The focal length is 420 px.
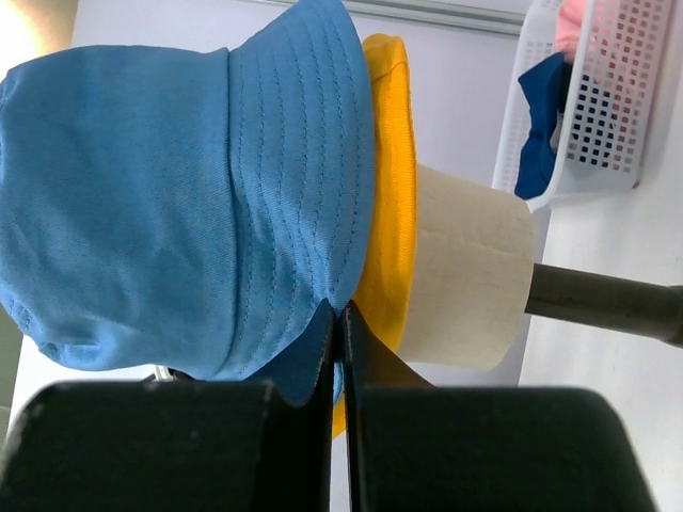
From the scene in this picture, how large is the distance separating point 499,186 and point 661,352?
368 millimetres

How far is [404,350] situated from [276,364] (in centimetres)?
9.4

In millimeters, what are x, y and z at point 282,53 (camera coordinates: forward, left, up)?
(147, 23, 73)

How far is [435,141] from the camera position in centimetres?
76.4

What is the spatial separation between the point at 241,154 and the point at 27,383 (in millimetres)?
947

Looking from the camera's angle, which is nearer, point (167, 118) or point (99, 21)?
point (167, 118)

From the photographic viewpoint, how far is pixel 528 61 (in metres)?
0.674

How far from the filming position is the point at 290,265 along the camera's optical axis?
14.9cm

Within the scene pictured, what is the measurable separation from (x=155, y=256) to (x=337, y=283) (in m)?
0.067

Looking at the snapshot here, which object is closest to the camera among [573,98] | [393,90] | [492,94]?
[393,90]

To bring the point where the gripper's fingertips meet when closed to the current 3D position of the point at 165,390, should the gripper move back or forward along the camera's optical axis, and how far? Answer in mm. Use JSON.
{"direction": "back", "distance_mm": 115}

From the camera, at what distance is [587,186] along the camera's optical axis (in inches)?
17.83

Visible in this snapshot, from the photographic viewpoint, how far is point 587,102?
434mm

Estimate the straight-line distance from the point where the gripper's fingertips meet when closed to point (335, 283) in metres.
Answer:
0.015

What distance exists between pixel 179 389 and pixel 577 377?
58.2cm

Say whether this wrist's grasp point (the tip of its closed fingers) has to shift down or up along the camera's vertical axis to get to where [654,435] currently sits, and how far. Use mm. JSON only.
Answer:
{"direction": "down", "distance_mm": 141}

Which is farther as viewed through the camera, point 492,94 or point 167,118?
point 492,94

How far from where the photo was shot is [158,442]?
0.032 meters

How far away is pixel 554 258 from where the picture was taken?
646 millimetres

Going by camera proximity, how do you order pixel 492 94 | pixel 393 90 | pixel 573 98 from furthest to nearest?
1. pixel 492 94
2. pixel 573 98
3. pixel 393 90

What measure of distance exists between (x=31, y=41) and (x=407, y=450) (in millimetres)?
1331

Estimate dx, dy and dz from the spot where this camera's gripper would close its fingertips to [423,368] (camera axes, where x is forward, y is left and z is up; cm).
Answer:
(61.9, -14.3, -18.6)

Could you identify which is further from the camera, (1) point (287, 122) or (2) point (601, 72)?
(2) point (601, 72)

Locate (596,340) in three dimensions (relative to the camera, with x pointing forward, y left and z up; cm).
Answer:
(48.8, -29.5, -9.7)

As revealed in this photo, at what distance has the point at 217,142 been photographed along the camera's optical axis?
14.3 cm

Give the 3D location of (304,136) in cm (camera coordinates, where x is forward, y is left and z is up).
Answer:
(14.1, 1.4, 4.2)

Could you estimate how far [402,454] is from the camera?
0.103ft
